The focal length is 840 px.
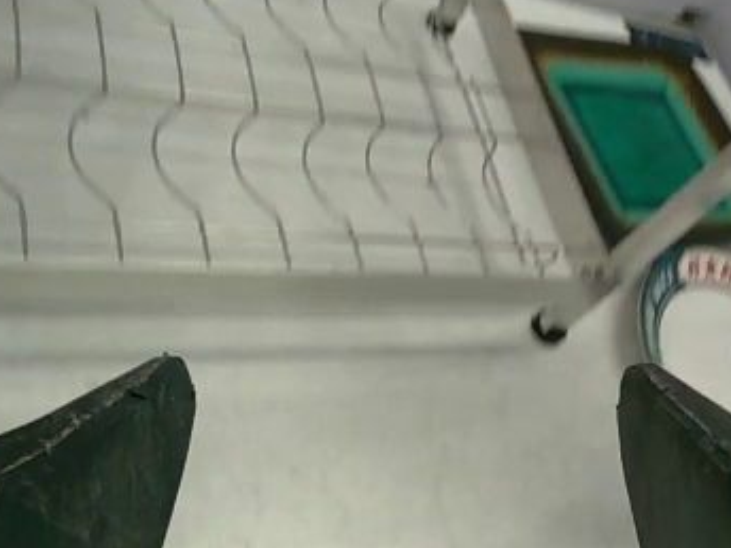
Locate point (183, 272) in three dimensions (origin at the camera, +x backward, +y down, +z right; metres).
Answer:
(-0.345, 0.000, -0.073)

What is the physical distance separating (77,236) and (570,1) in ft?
1.851

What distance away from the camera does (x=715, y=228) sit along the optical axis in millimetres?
625

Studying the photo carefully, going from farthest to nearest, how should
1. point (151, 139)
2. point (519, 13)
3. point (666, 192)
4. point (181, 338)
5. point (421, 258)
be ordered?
1. point (519, 13)
2. point (666, 192)
3. point (421, 258)
4. point (151, 139)
5. point (181, 338)

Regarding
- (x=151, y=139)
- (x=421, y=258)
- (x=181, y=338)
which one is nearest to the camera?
(x=181, y=338)

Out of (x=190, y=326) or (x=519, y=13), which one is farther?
(x=519, y=13)

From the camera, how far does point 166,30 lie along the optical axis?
0.514m

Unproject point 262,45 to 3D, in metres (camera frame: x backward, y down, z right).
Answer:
(-0.540, -0.146, -0.065)

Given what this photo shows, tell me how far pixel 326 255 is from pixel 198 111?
113mm

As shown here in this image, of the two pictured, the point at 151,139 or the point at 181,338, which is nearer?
the point at 181,338

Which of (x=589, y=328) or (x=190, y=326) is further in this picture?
(x=589, y=328)

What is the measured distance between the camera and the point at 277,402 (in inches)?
16.33

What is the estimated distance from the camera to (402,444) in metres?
0.430

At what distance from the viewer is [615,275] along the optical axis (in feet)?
1.476

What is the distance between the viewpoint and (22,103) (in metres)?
0.445

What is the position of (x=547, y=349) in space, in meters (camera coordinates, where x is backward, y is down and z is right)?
(-0.506, 0.046, 0.112)

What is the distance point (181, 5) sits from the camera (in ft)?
1.739

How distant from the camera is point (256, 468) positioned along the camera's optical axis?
1.287 ft

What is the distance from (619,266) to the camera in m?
0.446

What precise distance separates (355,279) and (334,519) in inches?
4.51

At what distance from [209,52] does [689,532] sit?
0.467 meters

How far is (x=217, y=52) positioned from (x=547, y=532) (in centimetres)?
34.2

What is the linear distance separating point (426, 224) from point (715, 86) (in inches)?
16.55
